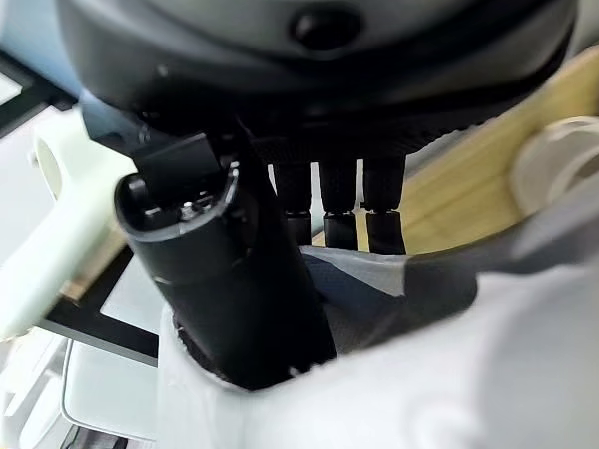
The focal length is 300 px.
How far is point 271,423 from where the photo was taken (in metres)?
0.062

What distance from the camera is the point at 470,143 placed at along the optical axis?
0.374 m

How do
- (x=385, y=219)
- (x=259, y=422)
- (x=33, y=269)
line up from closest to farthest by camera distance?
(x=259, y=422) < (x=385, y=219) < (x=33, y=269)

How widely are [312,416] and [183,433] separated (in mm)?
34

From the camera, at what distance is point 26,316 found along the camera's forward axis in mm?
183

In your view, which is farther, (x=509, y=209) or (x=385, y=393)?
(x=509, y=209)

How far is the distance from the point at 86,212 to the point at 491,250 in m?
0.237

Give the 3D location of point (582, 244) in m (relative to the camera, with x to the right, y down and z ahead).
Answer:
(0.061, 0.004, 0.066)

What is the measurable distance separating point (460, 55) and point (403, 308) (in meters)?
0.061

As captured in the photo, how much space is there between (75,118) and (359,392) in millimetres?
272

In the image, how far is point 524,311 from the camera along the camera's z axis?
6.1 centimetres

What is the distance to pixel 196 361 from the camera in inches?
2.90

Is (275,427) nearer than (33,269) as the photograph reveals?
Yes

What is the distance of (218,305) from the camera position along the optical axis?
6.2 centimetres

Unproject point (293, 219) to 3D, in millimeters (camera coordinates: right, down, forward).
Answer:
(-3, -2, 143)

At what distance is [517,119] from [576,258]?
0.363 meters

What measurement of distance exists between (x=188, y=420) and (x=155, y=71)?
7.4 centimetres

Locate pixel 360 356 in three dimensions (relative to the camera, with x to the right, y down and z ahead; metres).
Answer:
(0.014, 0.030, 0.069)

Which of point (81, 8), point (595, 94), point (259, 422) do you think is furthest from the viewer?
point (595, 94)

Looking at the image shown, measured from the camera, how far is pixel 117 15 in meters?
0.042

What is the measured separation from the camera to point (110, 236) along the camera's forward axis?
0.228 m

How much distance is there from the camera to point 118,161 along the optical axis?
22.8cm
